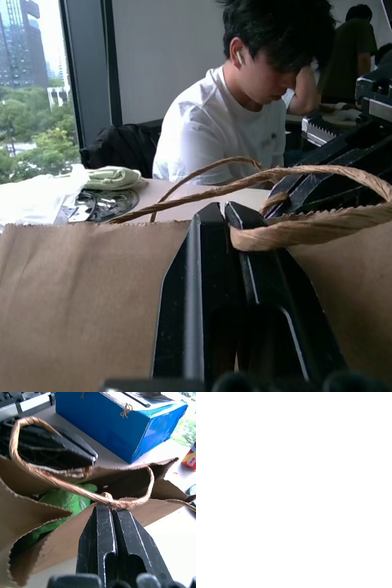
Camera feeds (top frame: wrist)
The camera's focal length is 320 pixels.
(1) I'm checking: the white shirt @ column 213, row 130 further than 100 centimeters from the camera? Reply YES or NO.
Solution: NO.
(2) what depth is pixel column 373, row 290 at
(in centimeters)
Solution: About 8.0 centimeters.
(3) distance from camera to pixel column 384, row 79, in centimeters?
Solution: About 13.3 centimeters.
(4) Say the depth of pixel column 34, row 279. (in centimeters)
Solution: About 10.4 centimeters.
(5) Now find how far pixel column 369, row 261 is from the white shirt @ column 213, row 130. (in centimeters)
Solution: About 74.8 centimeters.
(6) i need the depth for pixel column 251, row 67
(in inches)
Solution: About 29.6 inches.
